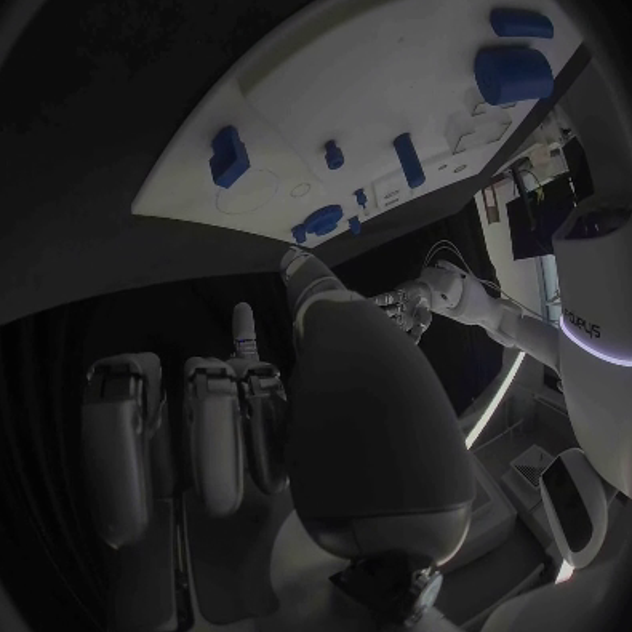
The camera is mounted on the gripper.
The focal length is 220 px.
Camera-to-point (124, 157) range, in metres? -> 0.084 m.
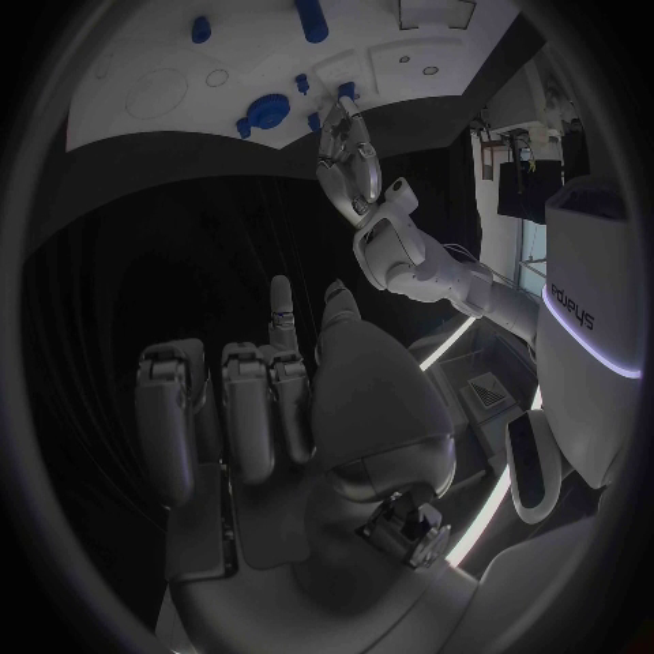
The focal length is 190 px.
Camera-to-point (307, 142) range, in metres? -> 0.339 m.
